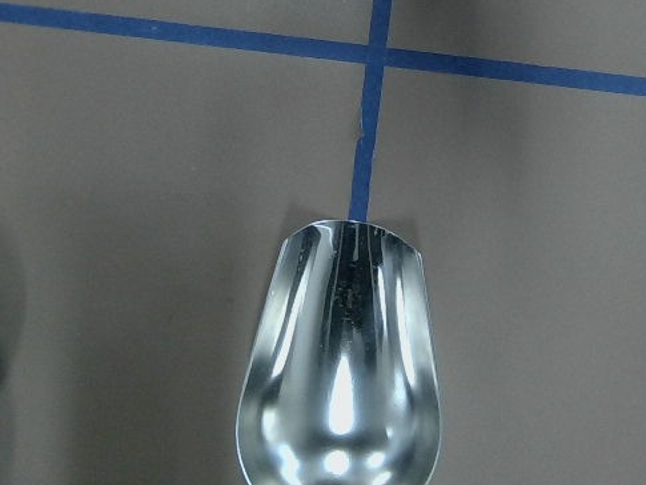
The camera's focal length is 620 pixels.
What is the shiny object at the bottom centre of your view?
A metal scoop.
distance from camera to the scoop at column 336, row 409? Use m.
0.307 metres.
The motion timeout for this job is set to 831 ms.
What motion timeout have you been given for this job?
The motion timeout is 831 ms.
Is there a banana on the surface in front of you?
No, there isn't.
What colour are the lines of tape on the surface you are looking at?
The lines are blue.
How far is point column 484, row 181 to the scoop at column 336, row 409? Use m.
0.143 metres.
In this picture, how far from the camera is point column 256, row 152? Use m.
0.329 metres.
